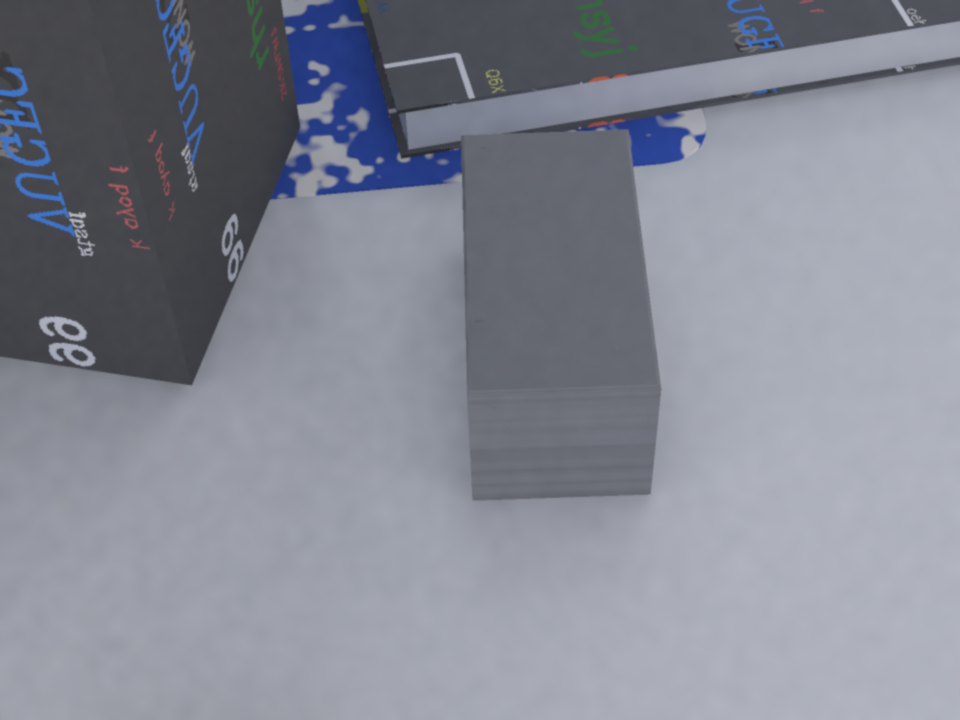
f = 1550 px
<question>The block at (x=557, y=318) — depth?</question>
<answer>26.5 cm</answer>
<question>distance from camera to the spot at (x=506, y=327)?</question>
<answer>26.4 cm</answer>
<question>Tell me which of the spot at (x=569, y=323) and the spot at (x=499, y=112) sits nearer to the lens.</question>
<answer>The spot at (x=569, y=323)</answer>
